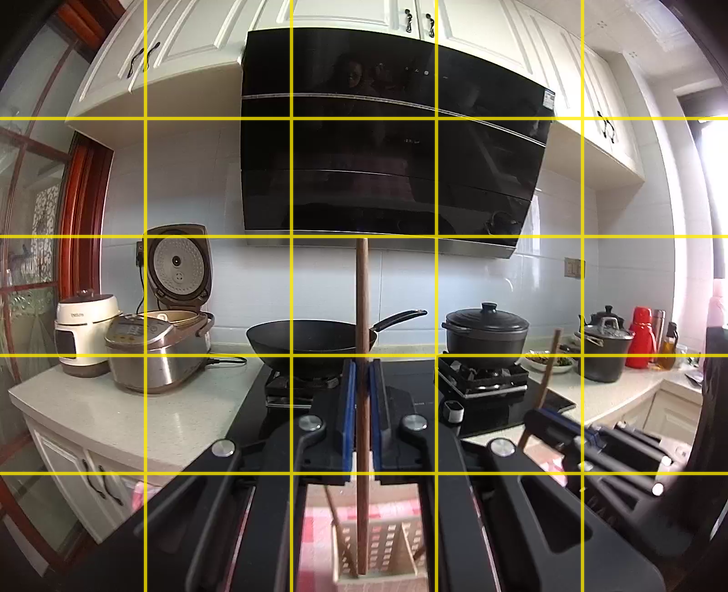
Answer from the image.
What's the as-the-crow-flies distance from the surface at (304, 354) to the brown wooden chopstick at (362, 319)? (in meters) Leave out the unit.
0.407
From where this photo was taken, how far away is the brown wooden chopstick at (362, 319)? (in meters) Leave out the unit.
0.149
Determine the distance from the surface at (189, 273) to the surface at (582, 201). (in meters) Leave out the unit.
1.738
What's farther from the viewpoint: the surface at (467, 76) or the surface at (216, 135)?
surface at (216, 135)
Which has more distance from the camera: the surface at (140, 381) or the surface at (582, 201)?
surface at (582, 201)
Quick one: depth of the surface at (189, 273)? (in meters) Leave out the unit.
0.756
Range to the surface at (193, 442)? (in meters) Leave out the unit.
0.395
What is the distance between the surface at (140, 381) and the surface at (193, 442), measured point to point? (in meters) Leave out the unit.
0.253
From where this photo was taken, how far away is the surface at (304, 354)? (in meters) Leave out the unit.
0.528
